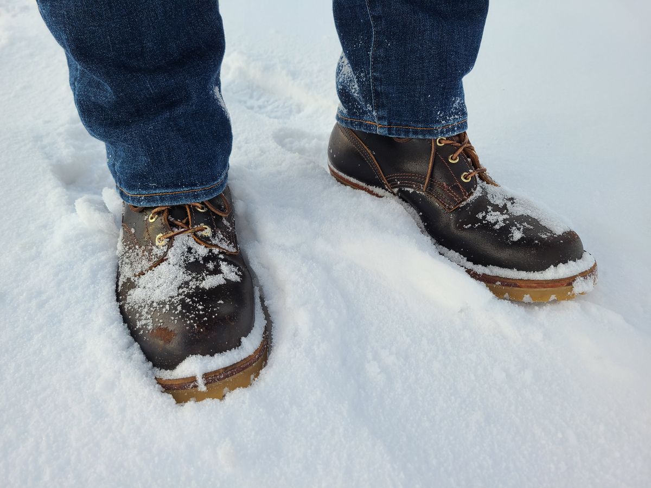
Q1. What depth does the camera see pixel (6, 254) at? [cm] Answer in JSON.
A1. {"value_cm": 55.7}

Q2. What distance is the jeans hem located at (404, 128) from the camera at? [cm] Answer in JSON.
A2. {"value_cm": 58.0}

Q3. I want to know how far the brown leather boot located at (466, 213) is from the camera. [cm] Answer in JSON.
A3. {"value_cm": 57.3}

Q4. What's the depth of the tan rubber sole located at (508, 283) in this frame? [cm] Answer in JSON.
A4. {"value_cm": 54.8}

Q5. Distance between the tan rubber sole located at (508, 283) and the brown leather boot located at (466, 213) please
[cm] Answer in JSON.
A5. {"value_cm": 8.2}

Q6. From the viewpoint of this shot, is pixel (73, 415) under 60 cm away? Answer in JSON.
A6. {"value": true}

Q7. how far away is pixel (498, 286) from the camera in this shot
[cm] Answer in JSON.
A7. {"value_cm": 55.4}

